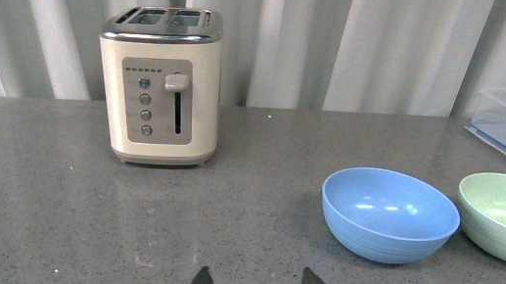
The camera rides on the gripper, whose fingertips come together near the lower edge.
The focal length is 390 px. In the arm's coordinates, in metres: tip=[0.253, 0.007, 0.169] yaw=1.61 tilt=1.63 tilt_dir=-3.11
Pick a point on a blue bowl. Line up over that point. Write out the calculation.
Blue bowl: at (386, 214)
Going straight down, the gripper lands: below the picture
Offset right in the picture ~ 0.194 m
Offset up in the picture ~ 0.309 m
Picture right, in the arm's axes = (cos(yaw), sin(yaw)) = (cos(1.61), sin(1.61)) = (-0.039, 0.999)
Picture up, in the arm's axes = (-sin(yaw), cos(yaw)) = (-0.999, -0.039)
Move = offset right * picture right + offset up * picture up = 0.194 * (-0.039, 0.999) + 0.309 * (-0.999, -0.039) = (-0.316, 0.182) m
Target = tip + move = (0.253, 0.007) + (-0.316, 0.182) = (-0.063, 0.189) m
Distance to move = sqrt((-0.316)**2 + 0.182**2) = 0.365 m
Lined up before moving (within 0.02 m)? 0.365 >= 0.02, so no
